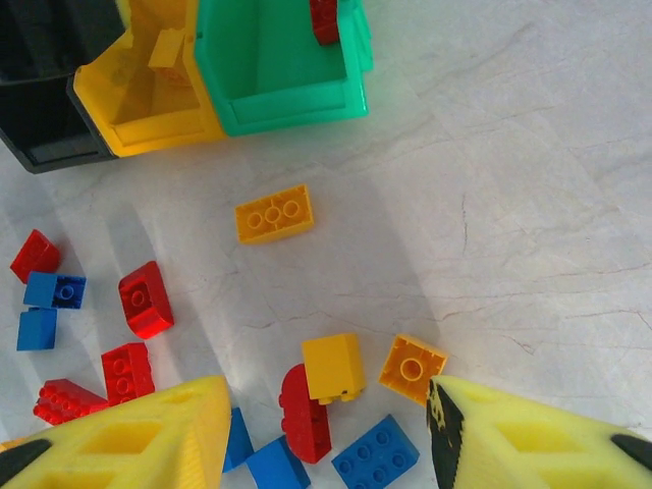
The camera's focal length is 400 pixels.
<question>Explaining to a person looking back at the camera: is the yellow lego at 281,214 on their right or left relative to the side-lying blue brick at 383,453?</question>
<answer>right</answer>
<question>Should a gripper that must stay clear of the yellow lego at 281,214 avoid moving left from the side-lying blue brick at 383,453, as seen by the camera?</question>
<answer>yes</answer>
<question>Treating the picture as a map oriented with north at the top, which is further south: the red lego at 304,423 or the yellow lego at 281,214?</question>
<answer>the red lego</answer>
